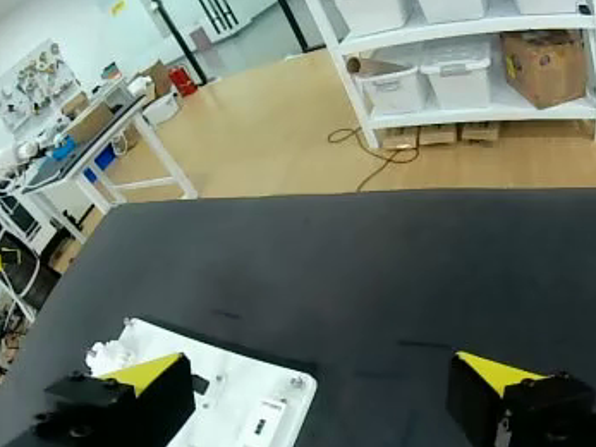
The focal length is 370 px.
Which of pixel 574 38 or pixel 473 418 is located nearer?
pixel 473 418

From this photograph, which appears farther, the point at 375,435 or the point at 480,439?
the point at 375,435

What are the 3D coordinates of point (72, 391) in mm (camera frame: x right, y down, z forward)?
(-56, 39, 69)

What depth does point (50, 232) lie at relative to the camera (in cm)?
269.9

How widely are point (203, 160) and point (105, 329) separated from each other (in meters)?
2.124

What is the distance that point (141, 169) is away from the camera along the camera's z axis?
285.7 centimetres

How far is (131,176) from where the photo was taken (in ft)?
9.405

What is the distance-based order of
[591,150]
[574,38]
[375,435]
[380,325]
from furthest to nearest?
[591,150] → [574,38] → [380,325] → [375,435]

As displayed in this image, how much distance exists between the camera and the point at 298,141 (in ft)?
6.820

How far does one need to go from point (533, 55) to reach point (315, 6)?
87.4 cm

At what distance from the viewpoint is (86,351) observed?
467mm

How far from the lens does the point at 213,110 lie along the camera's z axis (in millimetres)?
3172

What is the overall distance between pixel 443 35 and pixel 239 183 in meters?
1.326

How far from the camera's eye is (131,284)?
0.526m

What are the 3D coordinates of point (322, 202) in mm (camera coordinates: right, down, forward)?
(30, -27, 451)

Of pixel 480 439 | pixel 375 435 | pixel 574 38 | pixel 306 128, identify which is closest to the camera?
pixel 480 439

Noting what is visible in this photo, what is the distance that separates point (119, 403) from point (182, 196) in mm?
2243

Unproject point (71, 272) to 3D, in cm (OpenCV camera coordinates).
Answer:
(-50.0, 10.1, 68.1)

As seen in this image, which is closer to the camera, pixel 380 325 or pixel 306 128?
pixel 380 325

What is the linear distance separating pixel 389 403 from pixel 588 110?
57.92 inches

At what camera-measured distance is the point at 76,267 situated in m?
0.682

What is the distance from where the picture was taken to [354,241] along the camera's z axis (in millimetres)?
380

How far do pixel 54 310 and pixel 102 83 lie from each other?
147.96 inches
